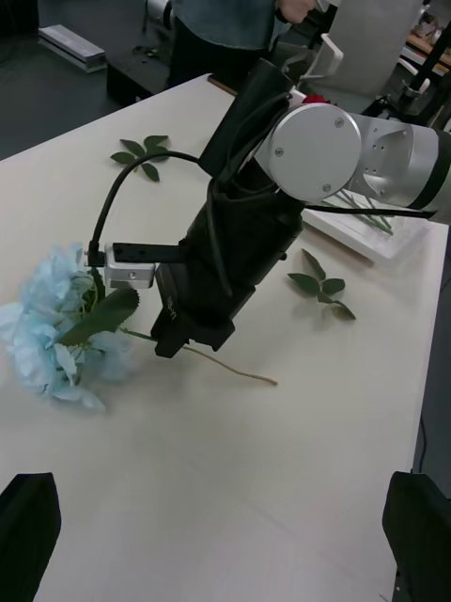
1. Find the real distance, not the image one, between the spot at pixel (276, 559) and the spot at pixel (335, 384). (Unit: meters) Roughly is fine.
0.22
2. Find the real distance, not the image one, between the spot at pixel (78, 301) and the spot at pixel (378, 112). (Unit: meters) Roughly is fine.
1.16
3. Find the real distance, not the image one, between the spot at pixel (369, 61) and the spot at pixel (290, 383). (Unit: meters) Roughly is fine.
2.02
